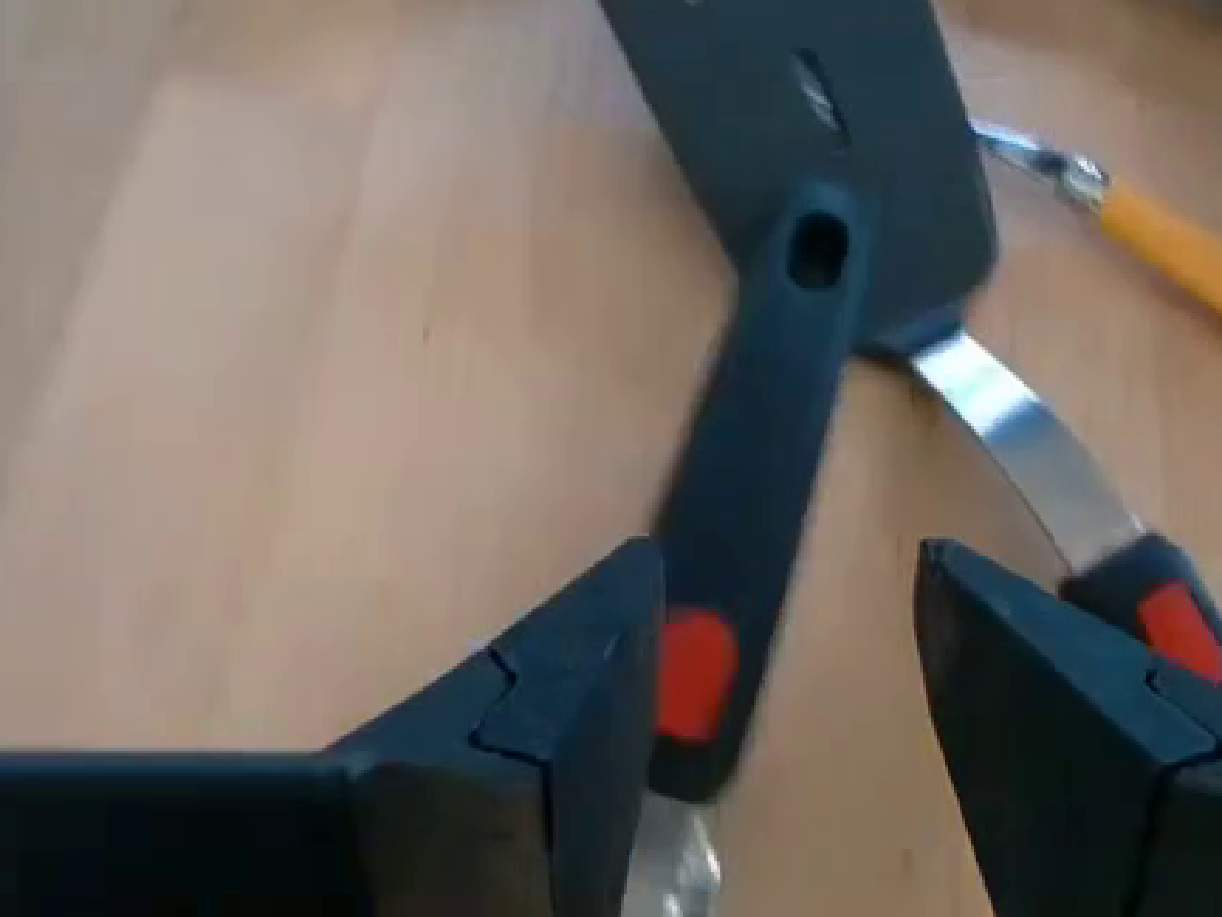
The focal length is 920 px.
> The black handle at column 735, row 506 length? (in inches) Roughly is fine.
5 inches
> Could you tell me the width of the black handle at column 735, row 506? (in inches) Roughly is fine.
1 inch
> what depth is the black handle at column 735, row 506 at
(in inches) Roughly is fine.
6 inches
